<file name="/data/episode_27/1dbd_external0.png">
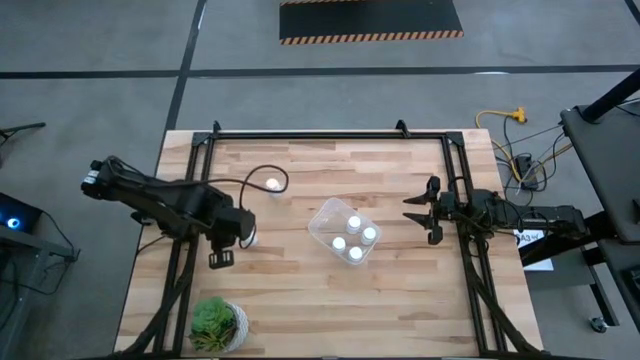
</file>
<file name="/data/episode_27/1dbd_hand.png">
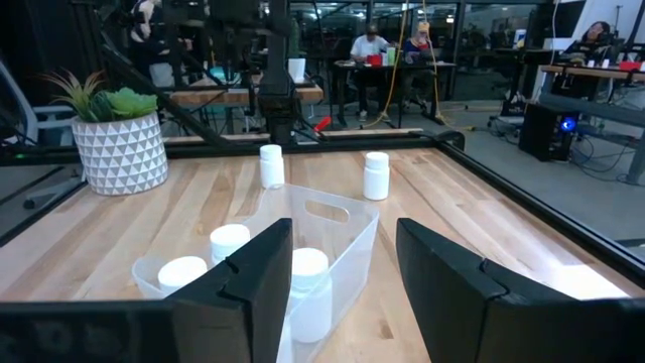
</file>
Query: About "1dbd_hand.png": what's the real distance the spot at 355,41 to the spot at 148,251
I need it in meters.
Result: Best guess: 3.69 metres.
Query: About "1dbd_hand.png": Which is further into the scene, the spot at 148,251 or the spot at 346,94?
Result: The spot at 346,94.
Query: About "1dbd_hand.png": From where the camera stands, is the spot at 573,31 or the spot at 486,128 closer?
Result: That's the spot at 573,31.
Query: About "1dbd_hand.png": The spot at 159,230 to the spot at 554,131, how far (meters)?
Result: Roughly 3.34 metres in a straight line.
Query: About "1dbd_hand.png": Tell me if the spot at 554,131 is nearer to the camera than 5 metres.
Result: Yes.
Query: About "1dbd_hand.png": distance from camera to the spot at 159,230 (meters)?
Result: Depth: 0.45 metres.
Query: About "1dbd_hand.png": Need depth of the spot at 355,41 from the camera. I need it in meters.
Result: The depth is 3.64 metres.
